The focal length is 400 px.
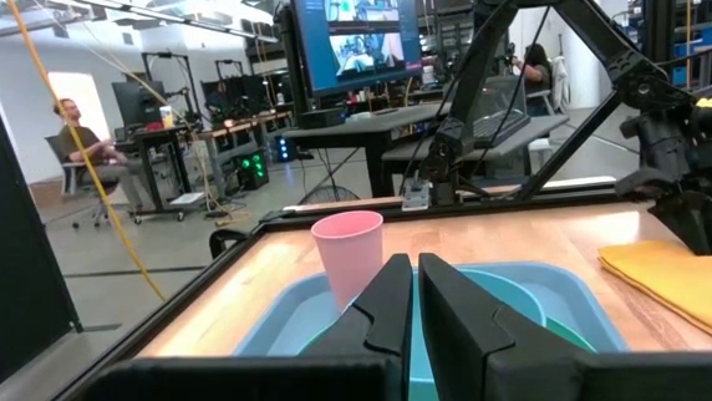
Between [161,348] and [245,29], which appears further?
[245,29]

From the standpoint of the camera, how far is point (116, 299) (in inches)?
110.00

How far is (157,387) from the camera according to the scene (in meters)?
0.04

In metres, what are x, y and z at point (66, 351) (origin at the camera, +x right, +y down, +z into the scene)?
(-1.634, 0.855, 2.329)

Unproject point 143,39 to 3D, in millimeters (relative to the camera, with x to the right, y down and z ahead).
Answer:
(-2709, -2062, 5196)

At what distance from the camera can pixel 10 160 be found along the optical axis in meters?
2.22

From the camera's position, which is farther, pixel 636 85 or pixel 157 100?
pixel 157 100

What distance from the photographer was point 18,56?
4.72m

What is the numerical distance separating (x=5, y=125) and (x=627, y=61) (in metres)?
2.81

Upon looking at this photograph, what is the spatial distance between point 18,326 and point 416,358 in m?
2.72

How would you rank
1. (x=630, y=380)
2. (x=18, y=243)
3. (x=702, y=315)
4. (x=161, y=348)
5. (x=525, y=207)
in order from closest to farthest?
(x=630, y=380)
(x=702, y=315)
(x=161, y=348)
(x=525, y=207)
(x=18, y=243)

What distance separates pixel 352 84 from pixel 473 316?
1.38 metres

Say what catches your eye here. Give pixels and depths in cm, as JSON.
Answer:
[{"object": "tray", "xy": [553, 294], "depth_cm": 45.7}]

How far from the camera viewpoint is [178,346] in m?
0.49

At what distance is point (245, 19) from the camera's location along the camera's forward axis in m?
5.38

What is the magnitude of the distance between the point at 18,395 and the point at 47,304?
0.55 metres

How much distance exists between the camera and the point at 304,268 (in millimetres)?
659

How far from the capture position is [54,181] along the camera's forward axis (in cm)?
495.5
